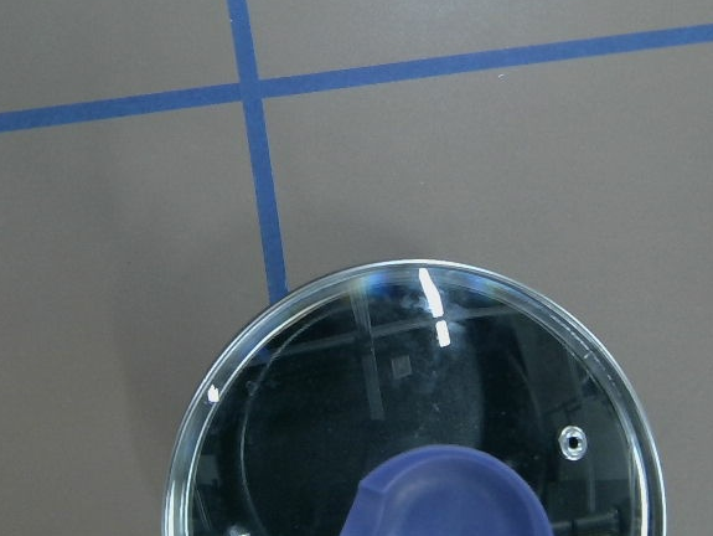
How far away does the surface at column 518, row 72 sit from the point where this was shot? 309 millimeters
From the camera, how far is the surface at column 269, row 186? 301 millimeters
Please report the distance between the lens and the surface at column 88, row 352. 292 millimeters
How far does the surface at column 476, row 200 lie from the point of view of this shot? 303 millimeters
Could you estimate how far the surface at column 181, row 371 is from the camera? 292 millimeters
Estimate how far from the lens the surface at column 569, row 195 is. 304 millimeters
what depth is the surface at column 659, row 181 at 306 millimeters
